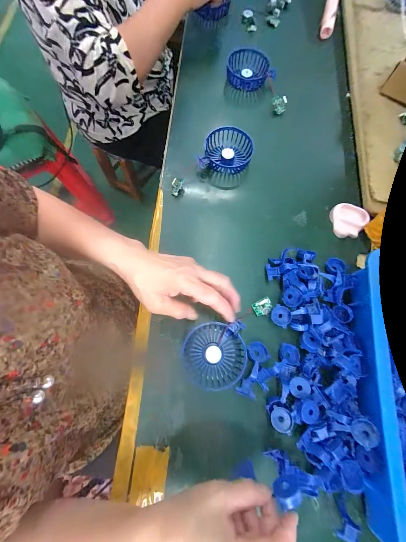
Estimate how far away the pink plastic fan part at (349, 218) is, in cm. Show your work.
Opposite edges: (329, 218), (370, 218)
True size: about 7.3 cm
Apparent size = 370 - 329 = 41 px
Focal length: about 230 px
Distance = focal length * true size / apparent size = 230 * 7.3 / 41 = 41.0 cm
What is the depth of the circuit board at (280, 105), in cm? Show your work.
Opposite edges: (278, 95), (278, 116)
True size: about 4.2 cm
Apparent size = 116 - 95 = 21 px
Distance = focal length * true size / apparent size = 230 * 4.2 / 21 = 46.0 cm
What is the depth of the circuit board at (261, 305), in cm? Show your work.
Opposite edges: (253, 312), (271, 303)
True size: about 3.2 cm
Apparent size = sqrt((271 - 253)^2 + (312 - 303)^2) = 20 px
Distance = focal length * true size / apparent size = 230 * 3.2 / 20 = 36.8 cm
